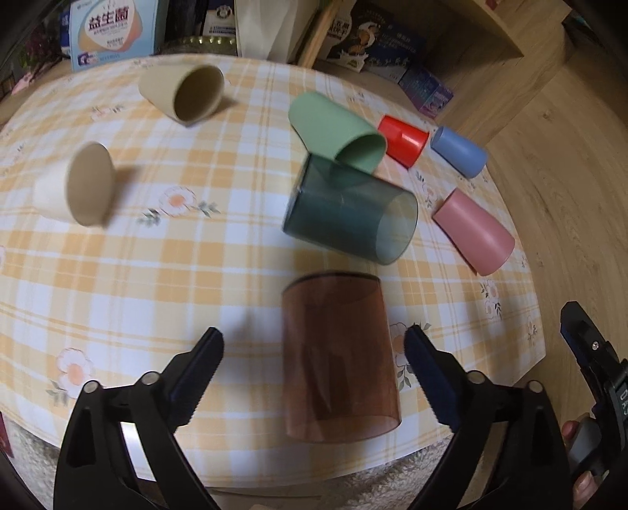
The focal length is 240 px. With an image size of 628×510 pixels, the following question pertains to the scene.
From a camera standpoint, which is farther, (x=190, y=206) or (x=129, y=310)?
(x=190, y=206)

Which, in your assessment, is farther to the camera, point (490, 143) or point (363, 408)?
point (490, 143)

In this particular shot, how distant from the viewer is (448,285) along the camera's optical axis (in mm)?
248

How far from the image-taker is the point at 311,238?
0.18m

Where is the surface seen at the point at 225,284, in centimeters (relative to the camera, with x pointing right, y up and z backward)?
(-6.2, -1.7, -16.5)

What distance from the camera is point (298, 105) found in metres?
0.23

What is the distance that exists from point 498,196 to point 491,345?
16.85 inches

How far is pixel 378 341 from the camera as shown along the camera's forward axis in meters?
0.12

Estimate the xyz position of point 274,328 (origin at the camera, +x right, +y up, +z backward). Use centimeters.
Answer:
(-2.7, -4.8, -16.5)

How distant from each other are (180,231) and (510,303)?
0.46 meters

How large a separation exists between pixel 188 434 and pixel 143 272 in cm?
11.8

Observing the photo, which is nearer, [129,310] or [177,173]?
[129,310]

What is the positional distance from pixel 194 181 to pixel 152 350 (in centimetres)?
14.5

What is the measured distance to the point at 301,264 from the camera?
0.19 meters

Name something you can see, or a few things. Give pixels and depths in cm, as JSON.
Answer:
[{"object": "red cup", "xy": [404, 139], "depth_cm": 27.2}, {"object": "green cup", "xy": [338, 132], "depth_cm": 19.3}, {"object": "plaid tablecloth", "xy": [118, 283], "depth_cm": 13.4}, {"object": "blue cup", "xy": [459, 151], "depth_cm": 35.8}, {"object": "pink cup", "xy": [475, 232], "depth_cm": 24.1}, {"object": "translucent brown cup", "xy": [340, 357], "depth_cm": 10.9}]

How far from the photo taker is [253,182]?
210 mm

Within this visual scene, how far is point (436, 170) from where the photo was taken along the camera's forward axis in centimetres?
35.6

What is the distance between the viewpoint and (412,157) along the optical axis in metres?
0.28
